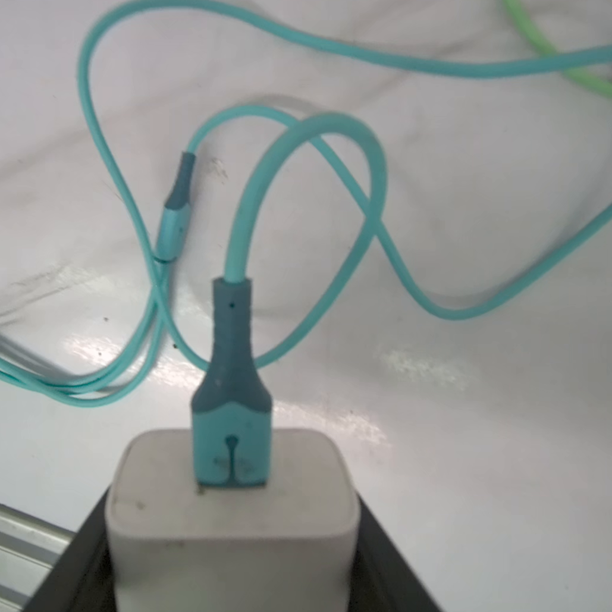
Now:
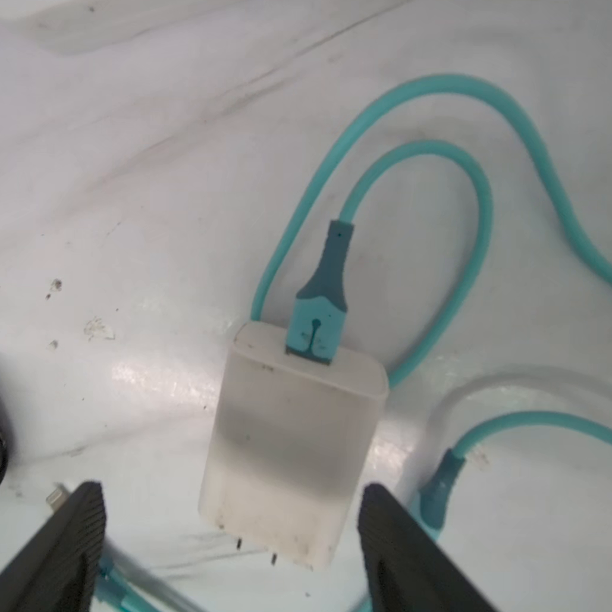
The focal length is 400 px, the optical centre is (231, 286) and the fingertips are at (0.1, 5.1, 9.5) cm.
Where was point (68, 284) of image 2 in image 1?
out of view
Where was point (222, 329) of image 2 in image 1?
[35, 90]
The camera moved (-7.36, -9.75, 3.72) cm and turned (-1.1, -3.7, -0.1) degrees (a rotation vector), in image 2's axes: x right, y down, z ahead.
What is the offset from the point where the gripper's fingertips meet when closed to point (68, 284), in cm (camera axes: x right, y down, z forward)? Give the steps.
Match in image 1: out of view, so can't triangulate
Estimated depth ≈ 15.4 cm
Right of the camera = (x − centre x) × depth / focal length = (68 − 231) × 15.4 / 400 = -6.3 cm
Down from the camera = (y − centre y) × depth / focal length = (284 − 286) × 15.4 / 400 = -0.1 cm
From the fingertips = (right, down, depth) − fingertips = (-6.3, -0.1, 15.4) − (0.1, 5.1, 9.5) = (-6.4, -5.2, 5.9) cm
Between the fingers? no
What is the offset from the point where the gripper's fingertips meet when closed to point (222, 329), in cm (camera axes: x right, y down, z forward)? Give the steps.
Match in image 1: (35, 90)
Lens distortion: small, but non-square pixels can throw off triangulation
Estimated depth ≈ 14.2 cm
Right of the camera = (x − centre x) × depth / focal length = (222 − 231) × 14.2 / 400 = -0.3 cm
Down from the camera = (y − centre y) × depth / focal length = (329 − 286) × 14.2 / 400 = 1.5 cm
From the fingertips = (right, down, depth) − fingertips = (-0.3, 1.5, 14.2) − (0.1, 5.1, 9.5) = (-0.4, -3.6, 4.7) cm
Between the fingers? no
